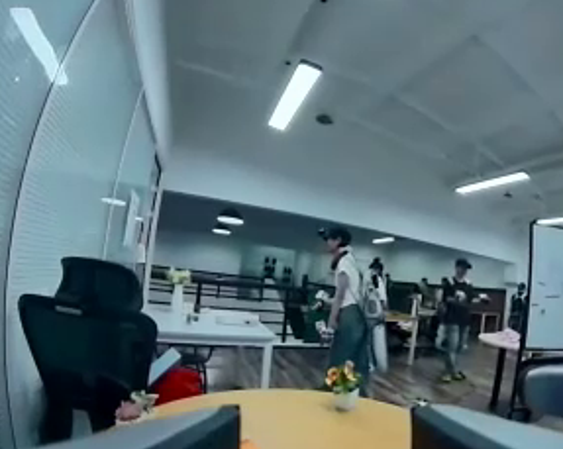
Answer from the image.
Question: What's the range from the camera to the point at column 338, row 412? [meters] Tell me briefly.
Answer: 0.80 meters.

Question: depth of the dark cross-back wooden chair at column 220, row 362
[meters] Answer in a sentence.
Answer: There isn't a dark cross-back wooden chair in this view.

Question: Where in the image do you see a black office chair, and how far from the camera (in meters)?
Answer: column 85, row 342, 0.83 meters

